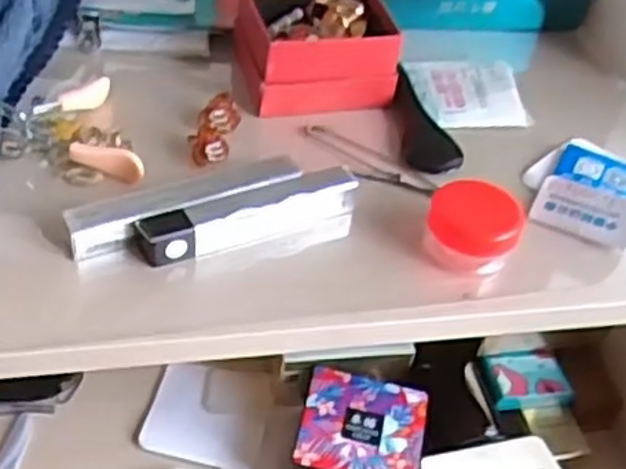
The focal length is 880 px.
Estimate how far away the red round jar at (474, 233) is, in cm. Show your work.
Edge pixels: (424, 226), (524, 226)
Actual size ≈ 5.3 cm
Size in the image = 524 − 424 = 100 px
Distance from the camera = focal length × actual size ÷ size in the image = 880 × 5.3 ÷ 100 = 46.6 cm
